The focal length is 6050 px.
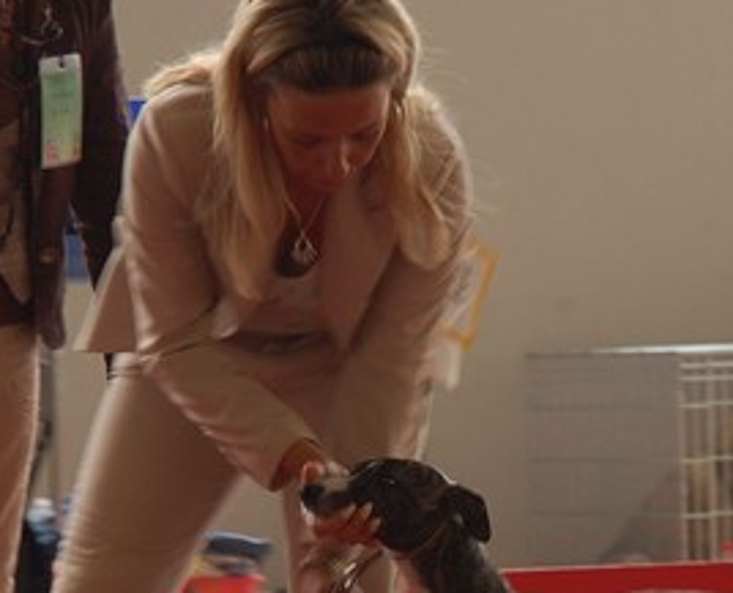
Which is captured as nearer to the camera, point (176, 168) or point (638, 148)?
point (176, 168)

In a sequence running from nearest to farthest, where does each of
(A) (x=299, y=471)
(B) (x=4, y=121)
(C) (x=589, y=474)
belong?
(A) (x=299, y=471) < (B) (x=4, y=121) < (C) (x=589, y=474)

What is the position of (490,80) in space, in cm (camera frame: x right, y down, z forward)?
(40, -70, 1956)

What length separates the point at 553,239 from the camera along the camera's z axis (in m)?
19.6

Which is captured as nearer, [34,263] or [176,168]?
[176,168]

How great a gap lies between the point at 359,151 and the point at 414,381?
43 centimetres

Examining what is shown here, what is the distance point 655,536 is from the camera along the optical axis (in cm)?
1793

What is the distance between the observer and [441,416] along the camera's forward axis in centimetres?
1915

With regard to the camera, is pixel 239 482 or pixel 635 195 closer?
pixel 239 482

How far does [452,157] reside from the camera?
264 inches

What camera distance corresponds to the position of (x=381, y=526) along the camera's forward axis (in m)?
6.38

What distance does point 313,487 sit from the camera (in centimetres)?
640

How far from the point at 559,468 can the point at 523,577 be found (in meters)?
8.59

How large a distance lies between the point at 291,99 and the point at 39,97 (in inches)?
64.8

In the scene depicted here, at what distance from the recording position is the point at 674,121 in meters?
19.9

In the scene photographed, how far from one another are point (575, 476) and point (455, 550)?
484 inches

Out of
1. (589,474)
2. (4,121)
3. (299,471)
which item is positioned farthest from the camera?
(589,474)

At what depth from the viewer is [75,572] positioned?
682cm

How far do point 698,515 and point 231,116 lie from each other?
11.1 metres

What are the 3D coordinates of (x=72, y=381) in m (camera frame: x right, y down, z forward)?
(-0.89, 0.26, 18.36)

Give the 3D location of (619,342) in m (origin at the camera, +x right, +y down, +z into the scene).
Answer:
(0.82, 0.15, 19.70)

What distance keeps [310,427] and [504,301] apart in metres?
12.8

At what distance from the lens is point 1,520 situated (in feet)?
27.0
